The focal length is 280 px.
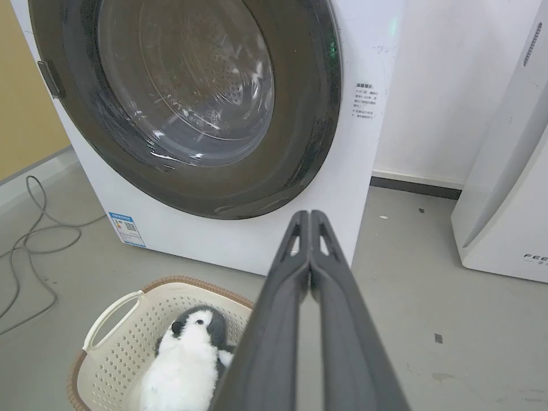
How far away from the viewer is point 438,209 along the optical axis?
2.951 ft

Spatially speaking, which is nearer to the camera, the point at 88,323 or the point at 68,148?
the point at 88,323

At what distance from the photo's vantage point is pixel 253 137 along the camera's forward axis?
0.477 m

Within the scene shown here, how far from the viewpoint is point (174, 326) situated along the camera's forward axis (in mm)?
507

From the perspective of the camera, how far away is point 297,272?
0.081m

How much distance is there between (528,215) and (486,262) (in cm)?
17.5

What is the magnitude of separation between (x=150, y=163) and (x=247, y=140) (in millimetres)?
188

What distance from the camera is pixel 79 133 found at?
581mm

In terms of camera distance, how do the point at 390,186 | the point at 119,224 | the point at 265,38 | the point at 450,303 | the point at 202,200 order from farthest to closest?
the point at 390,186 → the point at 119,224 → the point at 450,303 → the point at 202,200 → the point at 265,38

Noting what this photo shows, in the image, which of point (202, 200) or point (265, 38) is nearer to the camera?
point (265, 38)

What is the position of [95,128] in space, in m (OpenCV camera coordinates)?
(-0.312, -0.136, 0.522)

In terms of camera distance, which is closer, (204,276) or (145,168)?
(145,168)

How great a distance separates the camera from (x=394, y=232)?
0.832 m

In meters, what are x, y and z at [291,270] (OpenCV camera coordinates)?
(0.005, 0.019, 0.082)

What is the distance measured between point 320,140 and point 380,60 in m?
0.121

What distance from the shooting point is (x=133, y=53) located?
47.2cm

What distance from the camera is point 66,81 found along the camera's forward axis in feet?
1.585

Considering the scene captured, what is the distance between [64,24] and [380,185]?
0.926 meters

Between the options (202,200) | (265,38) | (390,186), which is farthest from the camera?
(390,186)

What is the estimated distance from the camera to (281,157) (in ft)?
1.382

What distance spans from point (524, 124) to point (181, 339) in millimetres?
743

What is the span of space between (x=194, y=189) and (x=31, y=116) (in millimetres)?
903

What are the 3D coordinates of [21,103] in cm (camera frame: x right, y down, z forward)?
(-84.1, -34.2, 99.0)
